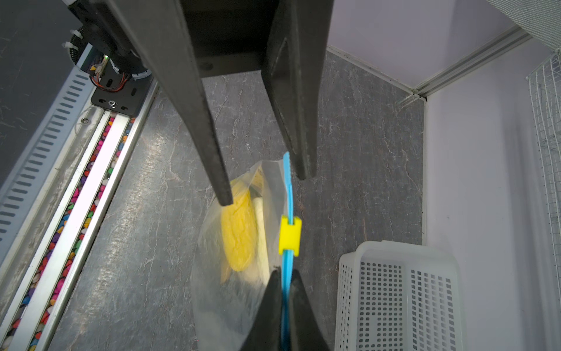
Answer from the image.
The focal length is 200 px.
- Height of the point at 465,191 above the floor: 8.1 cm
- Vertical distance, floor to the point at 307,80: 34.2 cm
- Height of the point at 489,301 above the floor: 11.3 cm
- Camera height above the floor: 41.2 cm
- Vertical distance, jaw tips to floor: 31.4 cm
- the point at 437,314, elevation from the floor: 6.5 cm
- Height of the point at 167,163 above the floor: 0.0 cm
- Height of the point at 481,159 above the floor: 11.7 cm
